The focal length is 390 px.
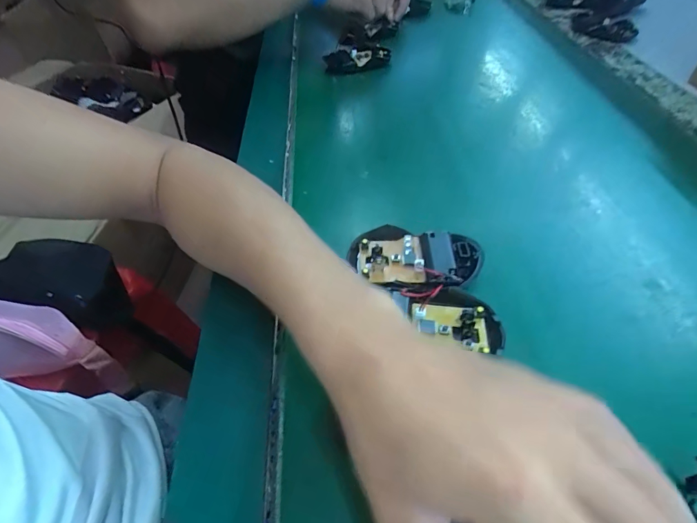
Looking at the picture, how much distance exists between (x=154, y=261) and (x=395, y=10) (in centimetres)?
77.6

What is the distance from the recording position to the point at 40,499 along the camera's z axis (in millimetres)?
255

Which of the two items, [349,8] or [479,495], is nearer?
[479,495]

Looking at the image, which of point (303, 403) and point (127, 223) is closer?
point (303, 403)

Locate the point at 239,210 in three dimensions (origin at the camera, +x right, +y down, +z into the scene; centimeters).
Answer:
(-6.5, -3.0, 23.4)

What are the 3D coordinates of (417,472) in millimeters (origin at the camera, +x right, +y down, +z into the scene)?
(24, 72, 133)

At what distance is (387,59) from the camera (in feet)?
1.839

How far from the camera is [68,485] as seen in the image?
27.3 cm

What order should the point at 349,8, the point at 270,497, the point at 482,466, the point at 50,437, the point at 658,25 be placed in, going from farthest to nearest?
1. the point at 658,25
2. the point at 349,8
3. the point at 50,437
4. the point at 270,497
5. the point at 482,466

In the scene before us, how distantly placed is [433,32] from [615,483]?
0.644 m

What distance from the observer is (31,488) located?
254 mm

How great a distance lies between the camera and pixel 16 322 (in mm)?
524

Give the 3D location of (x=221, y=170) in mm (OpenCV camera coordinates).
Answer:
(-87, -62, 268)

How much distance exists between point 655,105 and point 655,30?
15.34 inches

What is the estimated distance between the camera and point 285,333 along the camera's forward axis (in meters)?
0.256

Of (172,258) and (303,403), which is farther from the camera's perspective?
(172,258)

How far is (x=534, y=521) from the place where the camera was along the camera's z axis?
4.46 inches

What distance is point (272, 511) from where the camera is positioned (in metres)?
0.201

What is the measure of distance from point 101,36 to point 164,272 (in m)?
1.137

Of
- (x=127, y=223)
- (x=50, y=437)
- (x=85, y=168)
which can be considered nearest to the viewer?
(x=85, y=168)

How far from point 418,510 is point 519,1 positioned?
0.923m

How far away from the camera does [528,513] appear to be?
0.373 feet

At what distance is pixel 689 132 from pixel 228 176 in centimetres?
45.5
